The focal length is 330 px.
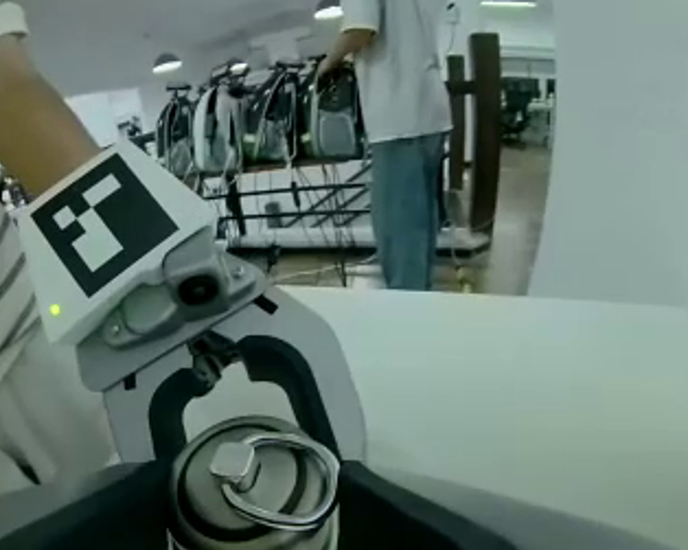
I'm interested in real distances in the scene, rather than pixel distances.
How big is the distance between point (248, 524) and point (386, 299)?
338mm

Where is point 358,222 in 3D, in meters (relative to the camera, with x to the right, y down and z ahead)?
(0.099, -0.350, 2.253)

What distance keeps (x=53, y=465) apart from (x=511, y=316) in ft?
1.80

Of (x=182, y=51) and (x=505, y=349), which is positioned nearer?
(x=505, y=349)

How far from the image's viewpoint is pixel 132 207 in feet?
0.40

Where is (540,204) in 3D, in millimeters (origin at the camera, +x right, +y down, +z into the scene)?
(1787, -636, 2961)

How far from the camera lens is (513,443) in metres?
0.24

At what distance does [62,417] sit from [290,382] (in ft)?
1.05

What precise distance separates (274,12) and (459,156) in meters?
3.00

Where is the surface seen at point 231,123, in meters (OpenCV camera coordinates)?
(-0.485, -0.707, 1.398)

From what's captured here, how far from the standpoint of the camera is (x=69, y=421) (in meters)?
0.27

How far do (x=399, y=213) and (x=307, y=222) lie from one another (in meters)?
1.05

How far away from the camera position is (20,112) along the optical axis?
18.1 centimetres

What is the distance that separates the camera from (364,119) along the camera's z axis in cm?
126.9

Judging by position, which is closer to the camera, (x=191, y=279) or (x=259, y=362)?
(x=191, y=279)

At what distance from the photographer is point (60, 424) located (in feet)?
0.84

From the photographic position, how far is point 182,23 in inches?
128.25

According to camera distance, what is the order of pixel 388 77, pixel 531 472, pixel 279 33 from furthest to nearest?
pixel 279 33 > pixel 388 77 > pixel 531 472

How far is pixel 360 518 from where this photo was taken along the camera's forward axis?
0.249 feet

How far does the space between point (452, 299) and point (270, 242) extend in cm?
199.4

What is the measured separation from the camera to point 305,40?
381.7 cm

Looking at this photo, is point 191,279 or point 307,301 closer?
point 191,279

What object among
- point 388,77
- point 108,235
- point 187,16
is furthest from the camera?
point 187,16
